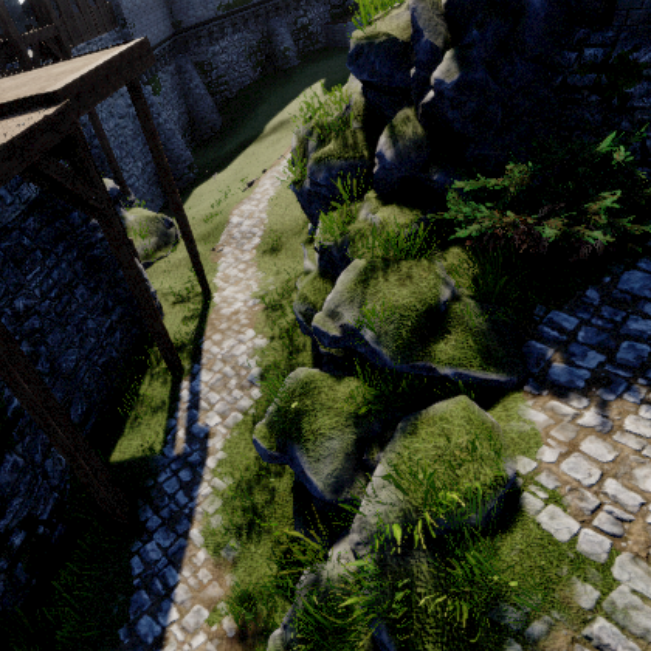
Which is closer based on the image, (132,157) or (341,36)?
(132,157)

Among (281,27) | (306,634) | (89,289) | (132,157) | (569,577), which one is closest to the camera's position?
(569,577)

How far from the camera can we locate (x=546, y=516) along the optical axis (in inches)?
192

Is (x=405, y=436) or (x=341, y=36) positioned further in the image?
(x=341, y=36)

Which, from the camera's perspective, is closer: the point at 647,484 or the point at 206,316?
the point at 647,484

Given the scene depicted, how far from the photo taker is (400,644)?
444 cm

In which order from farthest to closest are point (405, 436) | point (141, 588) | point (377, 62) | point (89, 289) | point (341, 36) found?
point (341, 36) > point (89, 289) > point (377, 62) > point (141, 588) > point (405, 436)

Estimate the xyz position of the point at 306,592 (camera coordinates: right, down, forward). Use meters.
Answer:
(-0.24, 3.15, 5.48)

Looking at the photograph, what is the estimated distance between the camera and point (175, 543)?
302 inches

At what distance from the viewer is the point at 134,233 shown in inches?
699

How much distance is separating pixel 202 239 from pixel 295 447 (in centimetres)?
1324

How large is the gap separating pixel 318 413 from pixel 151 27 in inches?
1164

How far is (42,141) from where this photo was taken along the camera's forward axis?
7182 mm

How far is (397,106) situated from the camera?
10685mm

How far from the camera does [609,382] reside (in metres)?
6.01

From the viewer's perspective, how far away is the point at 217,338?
38.7ft

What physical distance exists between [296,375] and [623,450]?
14.0 feet

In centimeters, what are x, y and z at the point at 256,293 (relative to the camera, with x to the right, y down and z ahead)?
(-189, -77, 1318)

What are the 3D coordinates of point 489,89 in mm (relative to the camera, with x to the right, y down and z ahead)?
(2415, -3519, 8415)

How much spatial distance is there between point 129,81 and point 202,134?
26.1 metres

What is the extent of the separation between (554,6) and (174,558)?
1021 cm

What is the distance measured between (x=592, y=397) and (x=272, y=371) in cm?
621

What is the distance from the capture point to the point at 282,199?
17.9 m
